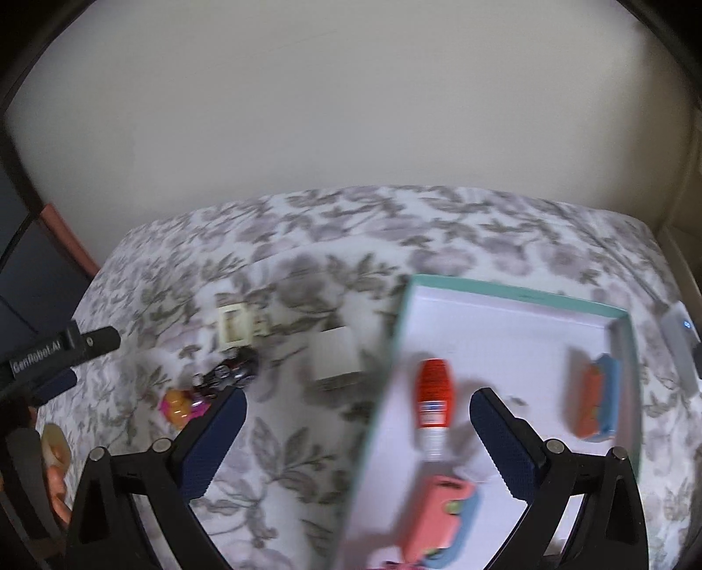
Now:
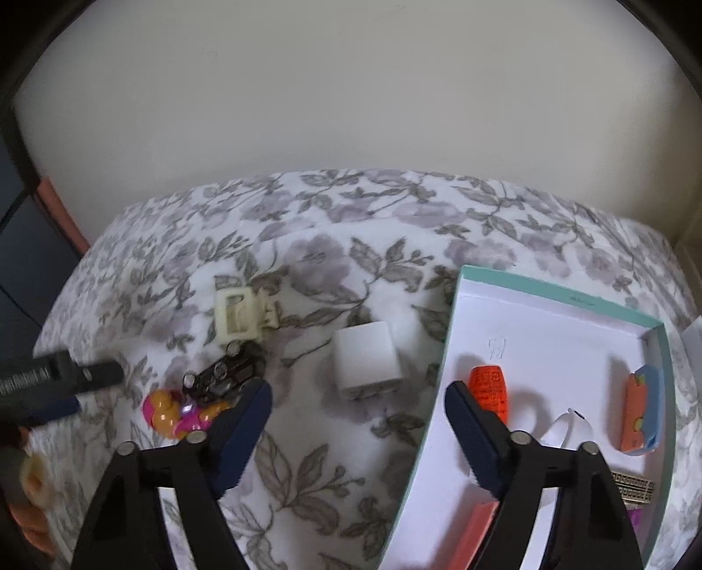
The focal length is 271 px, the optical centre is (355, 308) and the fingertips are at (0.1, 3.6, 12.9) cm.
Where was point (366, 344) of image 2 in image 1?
[334, 346]
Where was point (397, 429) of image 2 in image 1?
[362, 413]
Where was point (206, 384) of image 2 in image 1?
[211, 383]
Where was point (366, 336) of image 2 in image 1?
[334, 340]
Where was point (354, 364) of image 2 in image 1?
[324, 363]
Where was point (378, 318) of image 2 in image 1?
[345, 323]
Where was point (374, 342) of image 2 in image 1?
[340, 344]
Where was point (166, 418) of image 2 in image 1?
[179, 413]
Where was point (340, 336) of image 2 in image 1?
[313, 341]
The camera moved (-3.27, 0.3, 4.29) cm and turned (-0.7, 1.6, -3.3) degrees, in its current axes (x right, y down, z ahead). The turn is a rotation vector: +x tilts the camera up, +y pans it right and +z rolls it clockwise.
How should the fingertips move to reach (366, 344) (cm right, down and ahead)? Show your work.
In image 1: (334, 346)
Lens distortion: small
With the camera's turn undone = (334, 346) rotated by (0.7, -1.6, 3.3) degrees = (324, 341)
Shift in x = 324 - 366 = -42 px
Pixels from centre = 324 - 355 = -31 px
Depth = (focal length * move right - pixels from centre * move ahead) / shift = (271 * (-3.27) - (-31) * 4.29) / (-42) = (-886.17 - (-132.99)) / (-42) = -753.18 / (-42) = 17.9 cm
Right of the camera = (x - centre x) * depth / focal length = (366 - 355) * 17.9 / 271 = 0.7 cm
Down from the camera = (y - centre y) * depth / focal length = (344 - 308) * 17.9 / 271 = 2.4 cm
From the fingertips = (right, down, depth) - fingertips = (0.7, 2.4, 17.9) - (0.1, 3.6, 12.9) = (0.6, -1.2, 5.0) cm
Between the fingers? no
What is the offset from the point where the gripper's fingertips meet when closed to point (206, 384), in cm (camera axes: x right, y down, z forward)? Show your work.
In image 1: (211, 383)
Lens distortion: large, but it mostly cancels out here
With the camera's turn undone = (211, 383) rotated by (0.7, -1.6, 3.3) degrees = (198, 372)
Shift in y = 372 - 384 = -12 px
Pixels from centre = 372 - 308 = 64 px
Depth = (focal length * move down - pixels from centre * move ahead) / shift = (271 * 0.3 - 64 * 4.29) / (-12) = (81.3 - 274.56) / (-12) = -193.26 / (-12) = 16.1 cm
Right of the camera: about -10.2 cm
Down from the camera: about 5.3 cm
From the fingertips = (right, down, depth) - fingertips = (-10.2, 5.3, 16.1) - (0.1, 3.6, 12.9) = (-10.3, 1.7, 3.2) cm
Between the fingers? no
